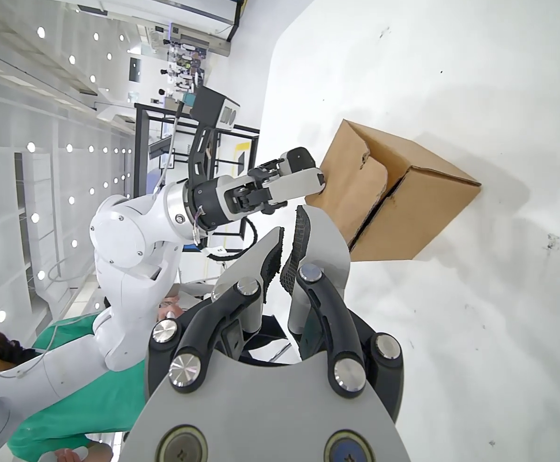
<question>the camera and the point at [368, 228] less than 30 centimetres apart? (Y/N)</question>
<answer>Y</answer>
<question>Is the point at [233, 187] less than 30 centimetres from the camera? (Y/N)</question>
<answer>Y</answer>
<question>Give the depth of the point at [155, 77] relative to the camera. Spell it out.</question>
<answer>four hundred thirty-nine centimetres</answer>
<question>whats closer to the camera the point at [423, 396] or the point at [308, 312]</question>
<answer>the point at [308, 312]</answer>
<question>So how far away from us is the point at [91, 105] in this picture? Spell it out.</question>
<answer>four hundred forty-five centimetres</answer>
